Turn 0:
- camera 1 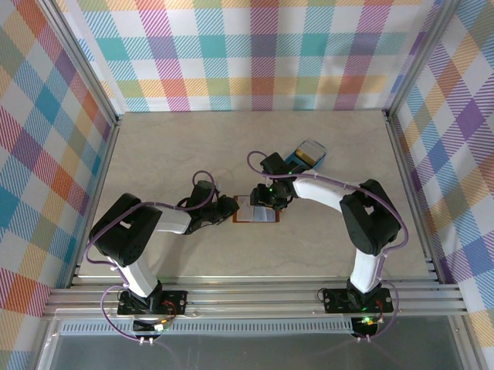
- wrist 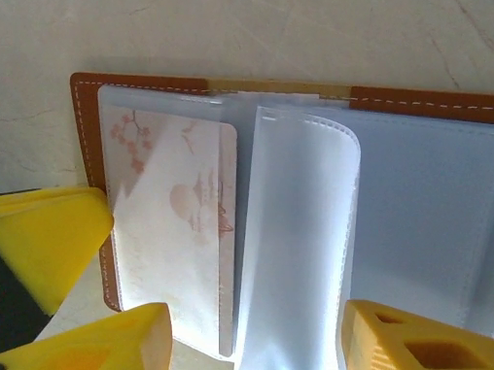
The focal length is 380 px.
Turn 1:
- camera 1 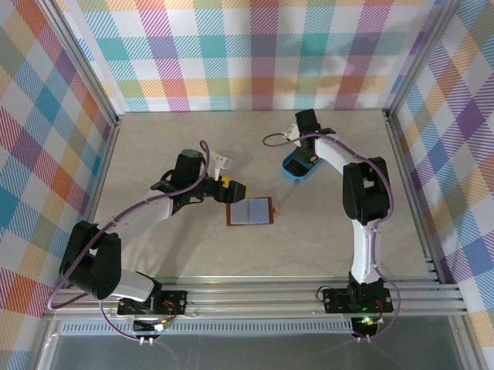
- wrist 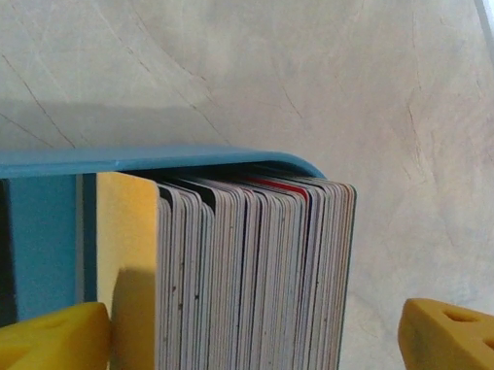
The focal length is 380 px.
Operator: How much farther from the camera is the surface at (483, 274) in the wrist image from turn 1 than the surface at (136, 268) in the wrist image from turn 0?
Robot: 17.0 cm
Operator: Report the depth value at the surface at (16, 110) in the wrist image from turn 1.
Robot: about 11.4 cm
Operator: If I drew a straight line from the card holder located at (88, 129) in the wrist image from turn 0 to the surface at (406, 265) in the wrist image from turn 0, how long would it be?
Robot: about 12.2 cm
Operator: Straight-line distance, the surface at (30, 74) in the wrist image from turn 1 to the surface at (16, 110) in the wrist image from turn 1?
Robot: about 1.2 cm
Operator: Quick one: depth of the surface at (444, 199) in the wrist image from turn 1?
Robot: about 26.2 cm
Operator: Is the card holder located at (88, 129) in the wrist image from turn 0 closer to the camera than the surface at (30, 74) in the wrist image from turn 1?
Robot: no
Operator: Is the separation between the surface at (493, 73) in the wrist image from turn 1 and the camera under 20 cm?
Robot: no
